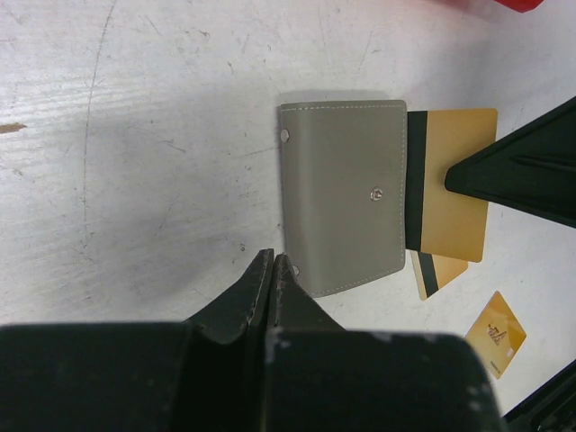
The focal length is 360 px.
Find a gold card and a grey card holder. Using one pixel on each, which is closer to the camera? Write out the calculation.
Gold card: pixel (497, 335), depth ≈ 32.3 cm
Grey card holder: pixel (343, 152), depth ≈ 18.7 cm
Comparison: 18.7 < 32.3
Answer: grey card holder
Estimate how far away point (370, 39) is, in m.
0.201
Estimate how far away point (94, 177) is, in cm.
15.2
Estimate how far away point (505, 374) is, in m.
0.346
